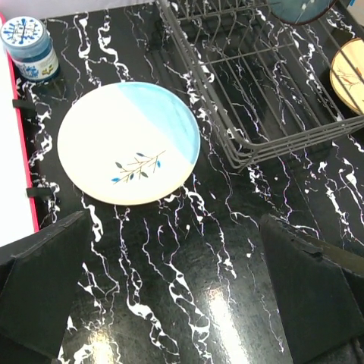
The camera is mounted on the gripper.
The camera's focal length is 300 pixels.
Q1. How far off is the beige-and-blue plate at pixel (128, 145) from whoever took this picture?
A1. The beige-and-blue plate at pixel (128, 145) sits 44.0cm from the camera.

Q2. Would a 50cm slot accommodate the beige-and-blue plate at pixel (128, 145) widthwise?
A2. Yes

